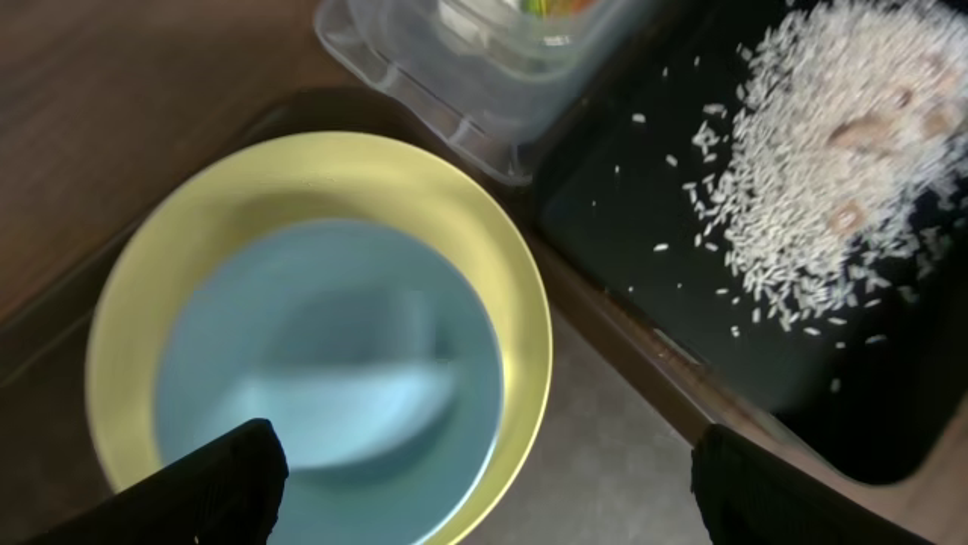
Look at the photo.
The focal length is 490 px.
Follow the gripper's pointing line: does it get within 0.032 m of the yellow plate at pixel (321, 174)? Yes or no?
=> No
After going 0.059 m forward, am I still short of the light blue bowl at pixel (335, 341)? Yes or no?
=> Yes
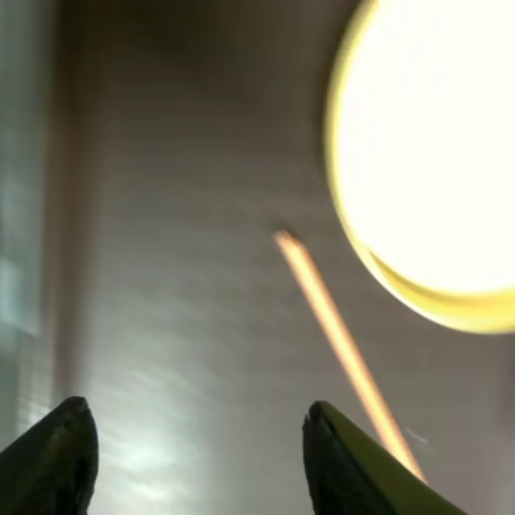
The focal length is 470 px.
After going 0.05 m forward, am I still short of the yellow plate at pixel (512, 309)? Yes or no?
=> Yes
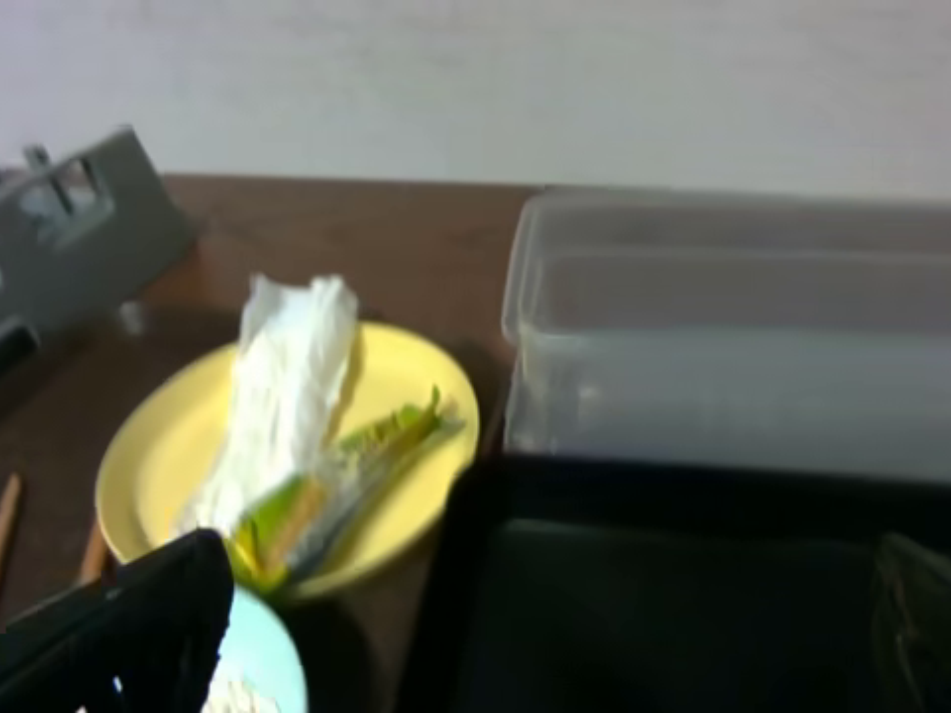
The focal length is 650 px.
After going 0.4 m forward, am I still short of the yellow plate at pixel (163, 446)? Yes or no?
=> No
